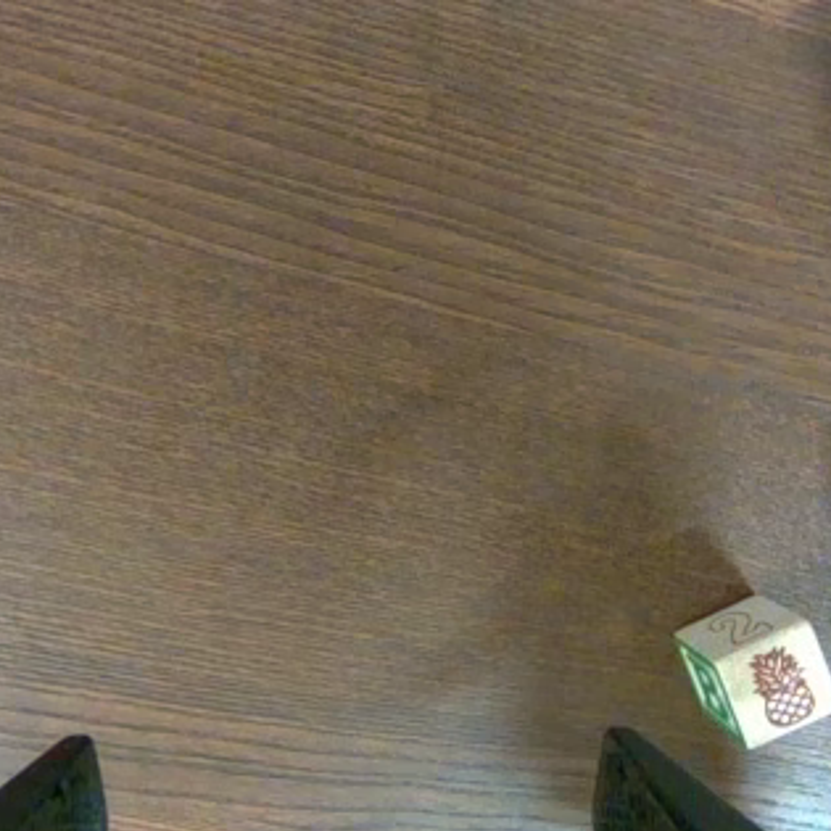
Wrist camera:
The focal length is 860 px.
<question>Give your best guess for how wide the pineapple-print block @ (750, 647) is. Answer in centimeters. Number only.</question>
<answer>3.7</answer>
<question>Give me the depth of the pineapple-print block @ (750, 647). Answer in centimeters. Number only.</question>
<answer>24.6</answer>
